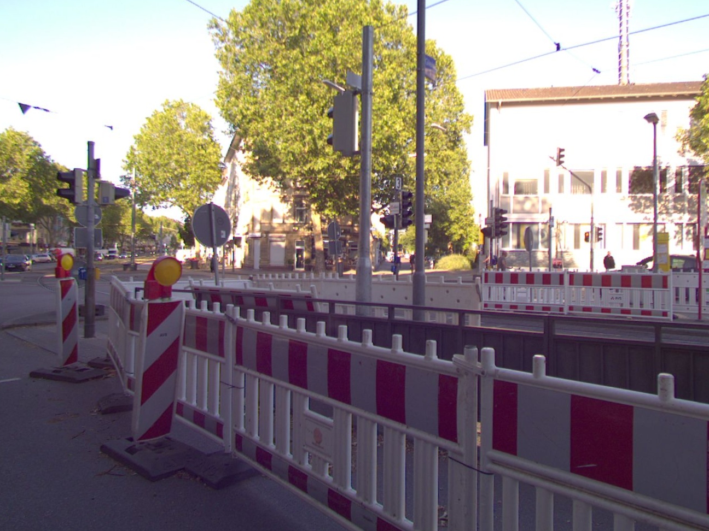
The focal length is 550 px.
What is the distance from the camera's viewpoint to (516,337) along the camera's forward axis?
1003 cm

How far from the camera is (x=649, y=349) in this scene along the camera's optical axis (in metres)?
8.75

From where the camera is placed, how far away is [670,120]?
3533cm

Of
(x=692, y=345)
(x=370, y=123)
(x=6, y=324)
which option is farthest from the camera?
(x=6, y=324)

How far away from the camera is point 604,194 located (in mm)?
36380

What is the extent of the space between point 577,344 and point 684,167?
3242 centimetres

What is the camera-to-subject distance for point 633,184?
126 feet

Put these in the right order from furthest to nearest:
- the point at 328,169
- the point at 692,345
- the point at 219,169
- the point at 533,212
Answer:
the point at 219,169 > the point at 328,169 > the point at 533,212 > the point at 692,345

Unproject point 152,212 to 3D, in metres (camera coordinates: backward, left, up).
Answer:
(-67.16, 24.55, 6.27)

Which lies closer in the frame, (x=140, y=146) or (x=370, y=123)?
(x=370, y=123)

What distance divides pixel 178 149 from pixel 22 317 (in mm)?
49200

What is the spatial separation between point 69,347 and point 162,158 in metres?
53.6

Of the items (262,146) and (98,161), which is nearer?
(98,161)

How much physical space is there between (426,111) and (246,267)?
53922 millimetres

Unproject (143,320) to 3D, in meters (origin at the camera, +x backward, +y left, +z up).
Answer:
(-5.06, 1.92, -0.49)

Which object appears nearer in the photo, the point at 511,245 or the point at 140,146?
the point at 511,245

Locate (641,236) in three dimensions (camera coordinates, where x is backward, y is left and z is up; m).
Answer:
(-36.34, -19.50, 1.89)

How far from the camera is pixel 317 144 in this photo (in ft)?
111

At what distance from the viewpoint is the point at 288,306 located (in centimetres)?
569

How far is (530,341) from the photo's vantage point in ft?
31.7

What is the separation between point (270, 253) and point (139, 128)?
26636 millimetres

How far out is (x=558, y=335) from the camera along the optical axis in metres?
10.3

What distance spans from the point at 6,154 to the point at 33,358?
70338 mm
